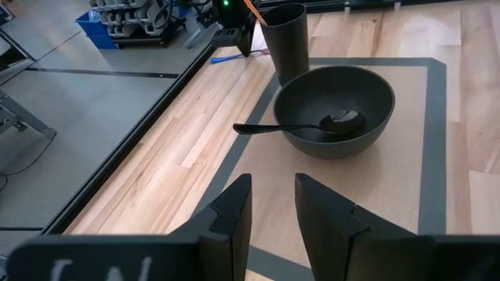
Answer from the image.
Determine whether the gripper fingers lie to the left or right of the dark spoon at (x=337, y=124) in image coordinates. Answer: Left
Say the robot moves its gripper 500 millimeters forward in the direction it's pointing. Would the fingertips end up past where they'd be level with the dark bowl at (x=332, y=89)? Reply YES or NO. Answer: YES
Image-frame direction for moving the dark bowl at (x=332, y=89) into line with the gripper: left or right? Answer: Left
